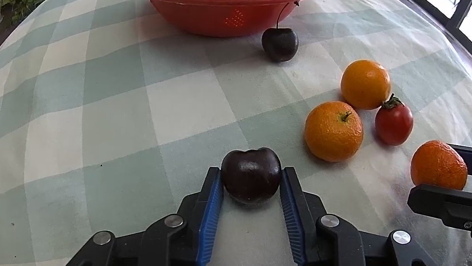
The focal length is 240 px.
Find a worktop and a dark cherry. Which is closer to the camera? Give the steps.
Worktop: pixel (102, 106), depth: about 15.2 cm
Dark cherry: pixel (251, 176), depth: about 10.9 cm
Compare the depths: 10.9 < 15.2
Closer to the camera: dark cherry
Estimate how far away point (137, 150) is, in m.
0.14
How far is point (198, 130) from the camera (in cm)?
15.2
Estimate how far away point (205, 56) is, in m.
0.19
